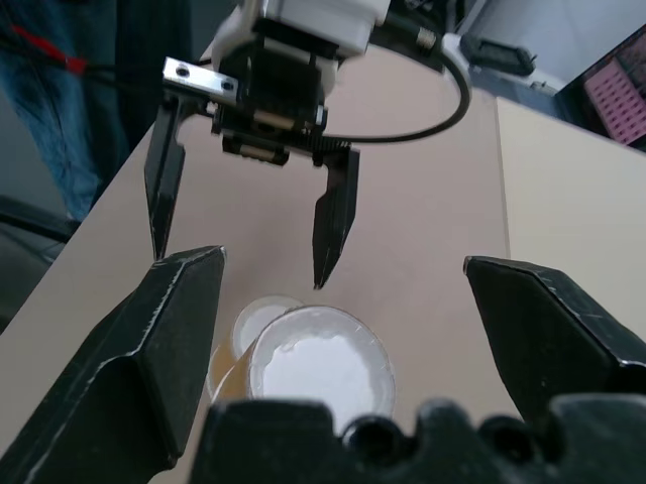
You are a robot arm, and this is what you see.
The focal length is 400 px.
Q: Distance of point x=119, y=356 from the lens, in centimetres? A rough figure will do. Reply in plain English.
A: The distance from the camera to point x=119, y=356 is 6 cm.
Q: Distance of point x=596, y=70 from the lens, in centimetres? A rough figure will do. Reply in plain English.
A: The distance from the camera to point x=596, y=70 is 93 cm.
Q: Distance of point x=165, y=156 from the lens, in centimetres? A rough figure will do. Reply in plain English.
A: The distance from the camera to point x=165, y=156 is 17 cm.
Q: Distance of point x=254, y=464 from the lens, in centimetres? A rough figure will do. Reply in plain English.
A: The distance from the camera to point x=254, y=464 is 4 cm.
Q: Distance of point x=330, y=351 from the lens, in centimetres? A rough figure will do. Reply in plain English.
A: The distance from the camera to point x=330, y=351 is 15 cm.
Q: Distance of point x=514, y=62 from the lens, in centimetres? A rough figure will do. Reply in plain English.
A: The distance from the camera to point x=514, y=62 is 94 cm.
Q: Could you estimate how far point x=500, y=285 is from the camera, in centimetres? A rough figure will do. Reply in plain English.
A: In camera coordinates, point x=500, y=285 has a depth of 9 cm.
